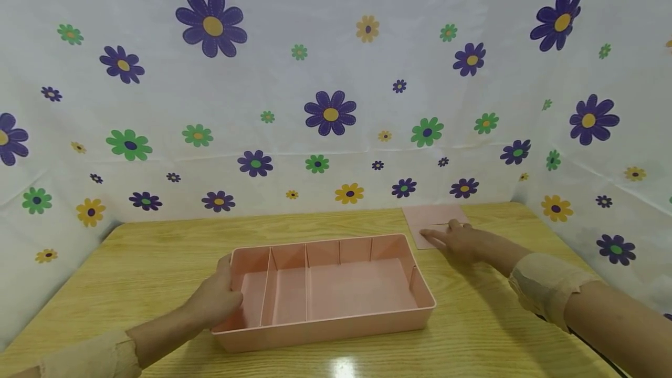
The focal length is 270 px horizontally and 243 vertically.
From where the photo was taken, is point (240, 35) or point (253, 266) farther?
point (253, 266)

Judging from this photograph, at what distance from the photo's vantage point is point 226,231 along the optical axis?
60.8cm

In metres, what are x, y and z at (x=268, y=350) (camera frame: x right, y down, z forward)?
(-0.116, 0.266, 0.396)

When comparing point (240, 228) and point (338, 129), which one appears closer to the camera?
point (338, 129)

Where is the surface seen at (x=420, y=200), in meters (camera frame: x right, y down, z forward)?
(0.183, 0.032, 0.670)

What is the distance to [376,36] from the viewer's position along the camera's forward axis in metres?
0.45

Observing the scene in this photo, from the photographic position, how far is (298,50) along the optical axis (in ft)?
1.45

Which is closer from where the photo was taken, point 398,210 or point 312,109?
point 312,109

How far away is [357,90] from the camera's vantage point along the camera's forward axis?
488 mm

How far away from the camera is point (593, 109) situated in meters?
0.47

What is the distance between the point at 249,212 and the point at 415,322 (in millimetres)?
433

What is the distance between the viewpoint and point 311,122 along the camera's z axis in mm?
517

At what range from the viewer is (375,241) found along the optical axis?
0.50 meters

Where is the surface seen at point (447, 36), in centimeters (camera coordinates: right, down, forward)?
(17.2, -29.0, 46.1)

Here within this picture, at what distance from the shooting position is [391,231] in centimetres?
61.3

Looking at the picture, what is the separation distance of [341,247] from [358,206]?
181 millimetres

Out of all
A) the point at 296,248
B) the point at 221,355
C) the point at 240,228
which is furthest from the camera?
the point at 240,228

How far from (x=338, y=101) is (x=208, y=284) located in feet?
1.29

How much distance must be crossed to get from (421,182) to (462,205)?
132mm

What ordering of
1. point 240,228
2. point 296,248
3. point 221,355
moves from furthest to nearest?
point 240,228, point 296,248, point 221,355

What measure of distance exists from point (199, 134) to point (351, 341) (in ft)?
1.58

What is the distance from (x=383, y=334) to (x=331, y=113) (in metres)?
0.43

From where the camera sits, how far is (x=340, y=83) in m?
0.48
